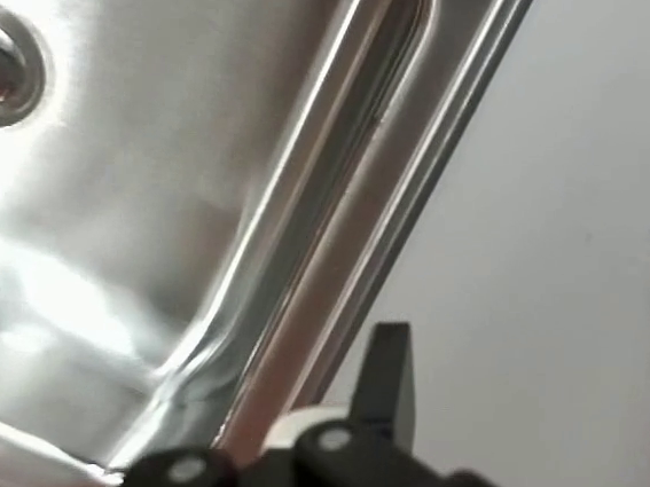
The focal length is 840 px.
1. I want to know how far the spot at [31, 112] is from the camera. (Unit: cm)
48.9 cm
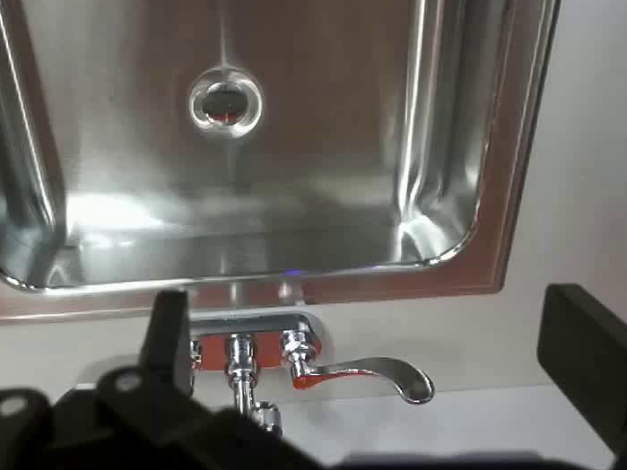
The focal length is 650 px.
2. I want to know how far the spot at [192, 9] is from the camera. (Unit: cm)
54.5 cm
